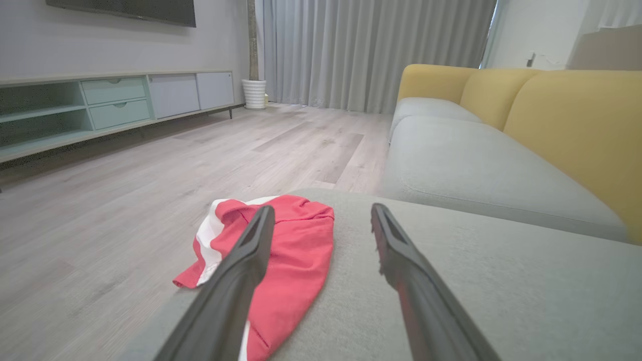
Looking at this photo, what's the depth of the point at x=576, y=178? About 77.5 cm
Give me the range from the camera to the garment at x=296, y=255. About 29.2 cm
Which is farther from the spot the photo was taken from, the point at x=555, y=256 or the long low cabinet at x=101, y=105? The long low cabinet at x=101, y=105
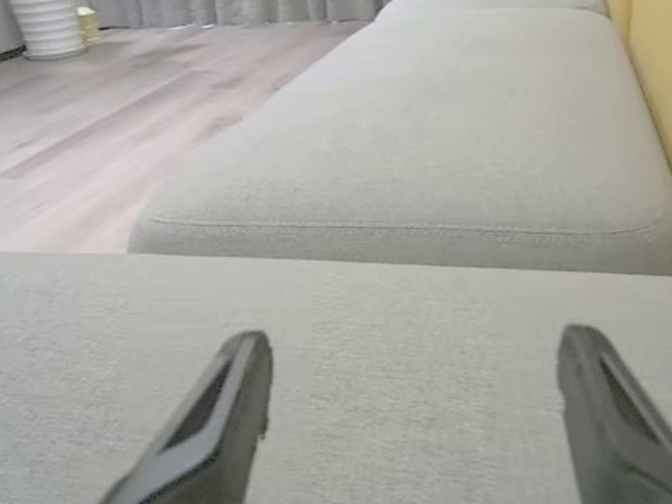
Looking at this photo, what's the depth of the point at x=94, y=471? About 32.6 cm
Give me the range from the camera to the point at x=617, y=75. About 101.9 cm
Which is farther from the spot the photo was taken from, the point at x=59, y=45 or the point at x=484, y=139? The point at x=59, y=45
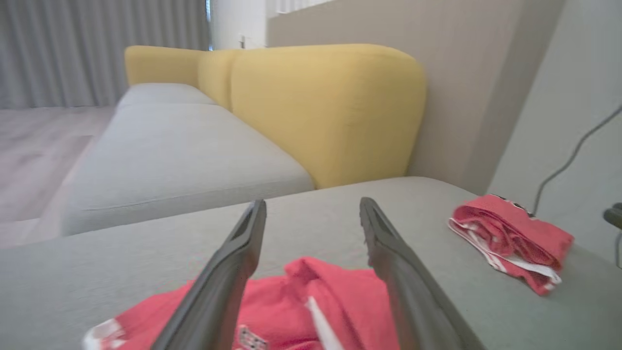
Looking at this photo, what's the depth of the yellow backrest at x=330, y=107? About 63.7 cm
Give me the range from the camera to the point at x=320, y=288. About 17.3 cm
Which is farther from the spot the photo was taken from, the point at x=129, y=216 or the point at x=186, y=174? The point at x=186, y=174
